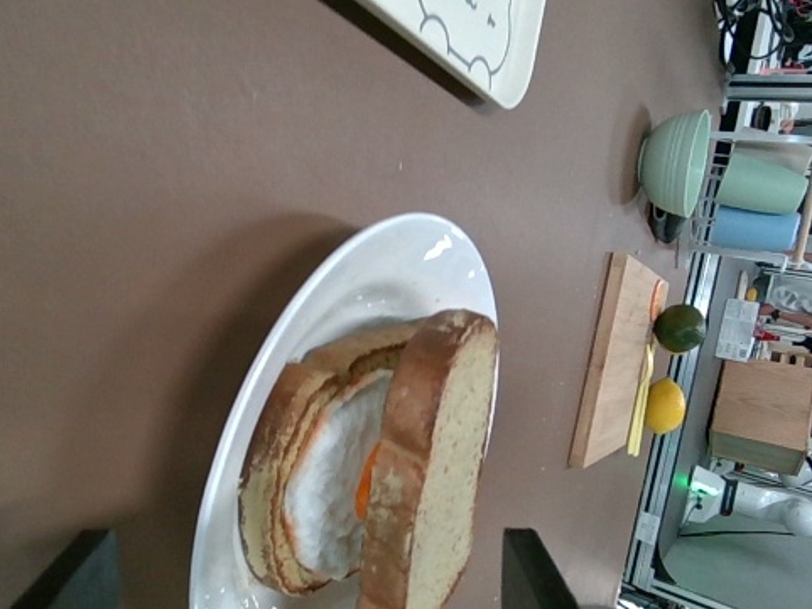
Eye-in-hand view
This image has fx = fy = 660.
remaining gripper advance to the egg-bearing slice @ (314, 474)?
A) 7.5 centimetres
B) 15.9 centimetres
Answer: A)
